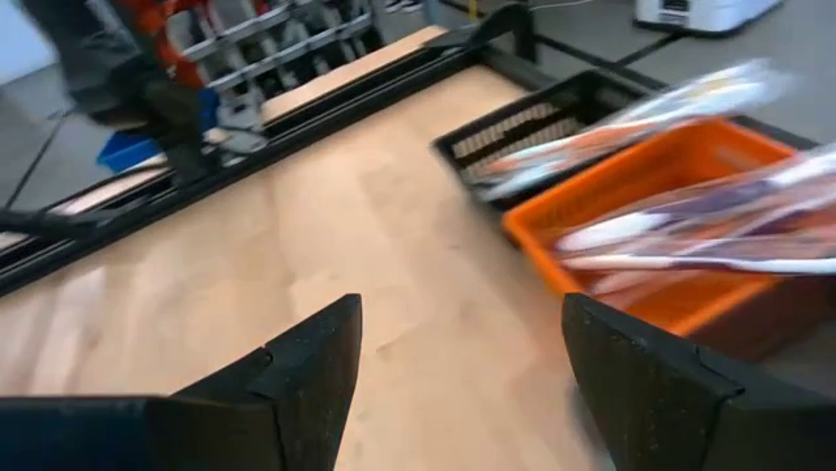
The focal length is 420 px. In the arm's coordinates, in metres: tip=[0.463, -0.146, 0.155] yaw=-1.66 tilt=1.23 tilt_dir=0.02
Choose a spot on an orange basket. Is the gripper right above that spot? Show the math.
Orange basket: pixel (698, 161)
Spot straight below the gripper: below the image
Offset right in the image ≈ 0.148 m
Offset up in the image ≈ 0.169 m
Image right, in the arm's axes = (cos(yaw), sin(yaw)) = (cos(-1.66), sin(-1.66)) = (-0.089, -0.996)
Image up, in the arm's axes = (-sin(yaw), cos(yaw)) = (0.996, -0.089)
Move = offset right × image right + offset up × image up = 0.148 × (-0.089, -0.996) + 0.169 × (0.996, -0.089) = (0.155, -0.162) m
New position = tip + move = (0.463, -0.146) + (0.155, -0.162) = (0.618, -0.308) m
Length of the move = √(0.155² + (-0.162)²) = 0.224 m
Lined up (within 0.02 m)? 0.224 ≥ 0.02, so no
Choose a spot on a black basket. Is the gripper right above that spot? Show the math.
Black basket: pixel (570, 105)
Spot straight below the gripper: below the image
Offset right in the image ≈ 0.092 m
Offset up in the image ≈ 0.272 m
Image right, in the arm's axes = (cos(yaw), sin(yaw)) = (cos(-1.66), sin(-1.66)) = (-0.089, -0.996)
Image up, in the arm's axes = (-sin(yaw), cos(yaw)) = (0.996, -0.089)
Move = offset right × image right + offset up × image up = 0.092 × (-0.089, -0.996) + 0.272 × (0.996, -0.089) = (0.263, -0.116) m
New position = tip + move = (0.463, -0.146) + (0.263, -0.116) = (0.726, -0.262) m
Length of the move = √(0.263² + (-0.116)²) = 0.287 m
Lined up (within 0.02 m)? 0.287 ≥ 0.02, so no
